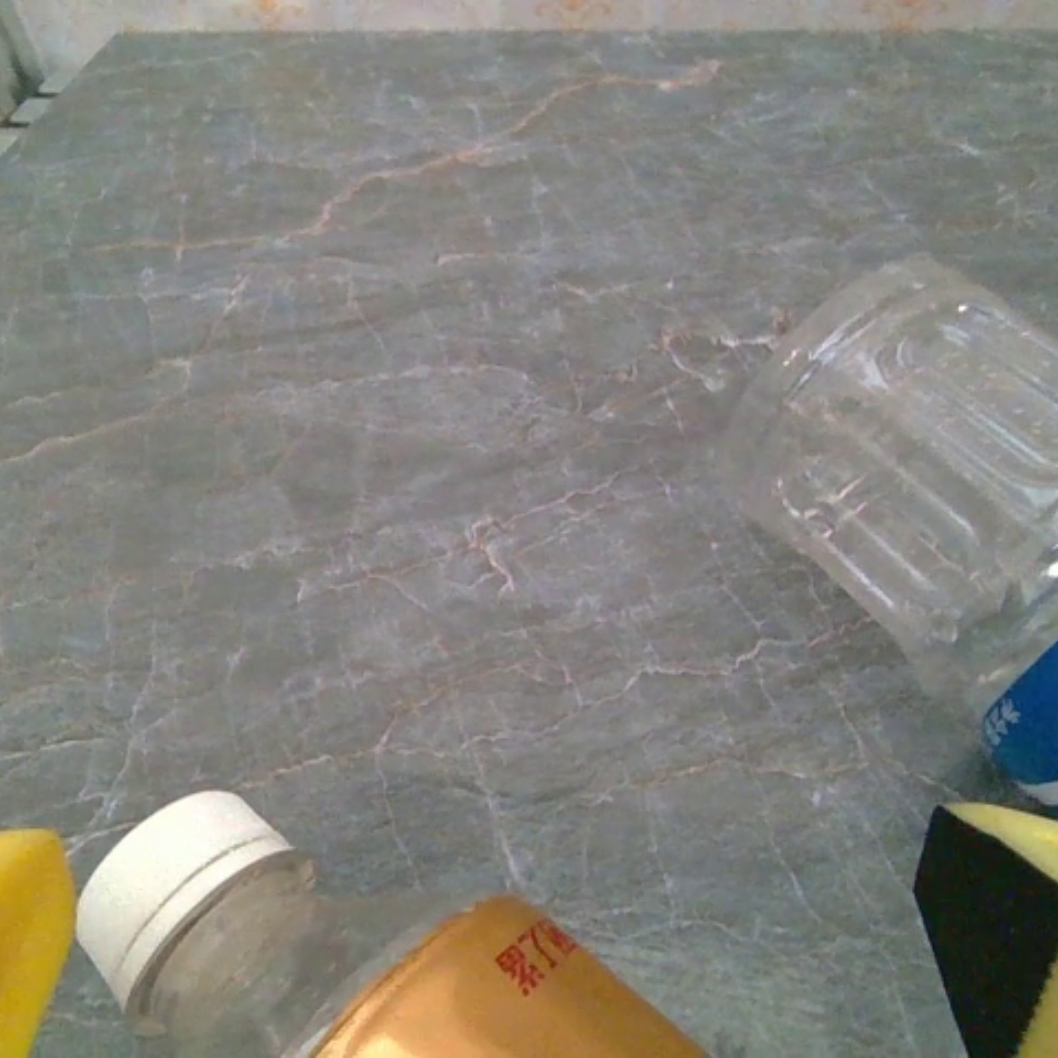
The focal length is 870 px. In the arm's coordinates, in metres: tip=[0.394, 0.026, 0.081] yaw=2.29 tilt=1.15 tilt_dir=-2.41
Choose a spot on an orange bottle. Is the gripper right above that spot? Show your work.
Orange bottle: pixel (450, 979)
Spot straight below the gripper: (495, 896)
Error right in the picture ≈ -0.005 m
Error up in the picture ≈ -0.010 m
Picture right, in the arm's axes = (cos(yaw), sin(yaw)) = (cos(2.29), sin(2.29)) = (-0.659, 0.752)
Picture up, in the arm's axes = (-sin(yaw), cos(yaw)) = (-0.752, -0.659)
Move = error right · picture right + error up · picture up = -0.005 · (-0.659, 0.752) + (-0.010) · (-0.752, -0.659) = (0.011, 0.003) m
Goal = tip + move = (0.394, 0.026) + (0.011, 0.003) = (0.405, 0.029) m
Distance to move = √(0.011² + 0.003²) = 0.011 m
Lined up (within 0.02 m)? 0.011 < 0.02, so yes
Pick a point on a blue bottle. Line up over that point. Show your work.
Blue bottle: pixel (955, 532)
Spot straight below the gripper: (495, 896)
Error right in the picture ≈ 0.079 m
Error up in the picture ≈ 0.063 m
Picture right, in the arm's axes = (cos(yaw), sin(yaw)) = (cos(2.29), sin(2.29)) = (-0.659, 0.752)
Picture up, in the arm's axes = (-sin(yaw), cos(yaw)) = (-0.752, -0.659)
Move = error right · picture right + error up · picture up = 0.079 · (-0.659, 0.752) + 0.063 · (-0.752, -0.659) = (-0.099, 0.018) m
Goal = tip + move = (0.394, 0.026) + (-0.099, 0.018) = (0.295, 0.044) m
Distance to move = √((-0.099)² + 0.018²) = 0.101 m
Lined up to begin with (within 0.02 m)? 0.101 ≥ 0.02, so no
